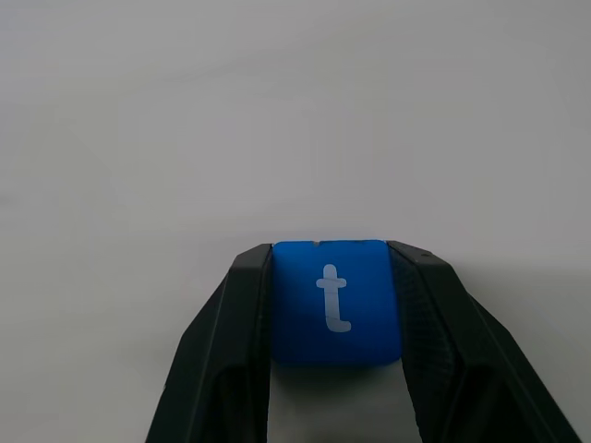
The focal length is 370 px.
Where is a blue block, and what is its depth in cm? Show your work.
Location: (335, 313)
Endpoints: (336, 241), (336, 365)
Size in pixels = 365 - 241 = 124 px
Real size: about 3.0 cm
Distance = focal length * real size / size in pixels = 370 * 3.0 / 124 = 9.0 cm
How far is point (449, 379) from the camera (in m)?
0.060
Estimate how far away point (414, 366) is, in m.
0.075
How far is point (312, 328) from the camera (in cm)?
8.6
